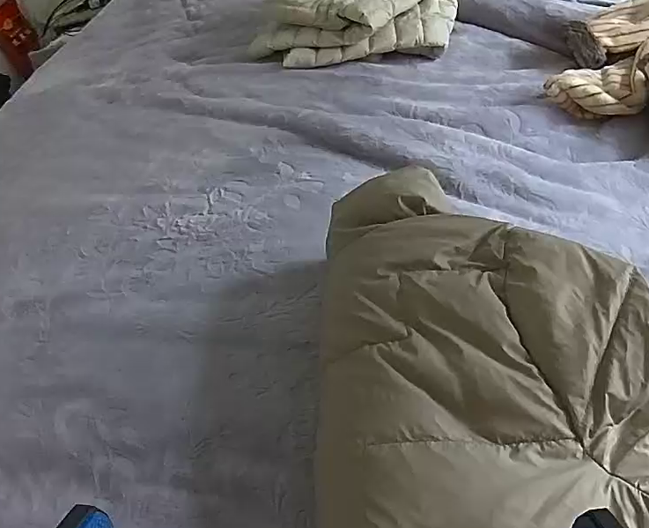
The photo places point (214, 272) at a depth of 51.3 centimeters.
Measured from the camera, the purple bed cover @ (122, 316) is 48.1 centimeters away.
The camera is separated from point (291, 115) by 70.0 centimeters.
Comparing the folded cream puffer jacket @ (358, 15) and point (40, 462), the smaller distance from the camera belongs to point (40, 462).
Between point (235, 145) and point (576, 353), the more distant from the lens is point (235, 145).
